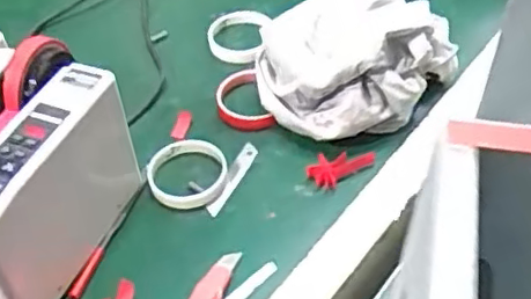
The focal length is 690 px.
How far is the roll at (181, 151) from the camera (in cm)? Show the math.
Edges: (145, 172), (228, 172)
Real span ≈ 8.8 cm
Span in pixels = 228 - 145 = 83 px
Distance = focal length × real span / span in pixels = 690 × 8.8 / 83 = 73.2 cm
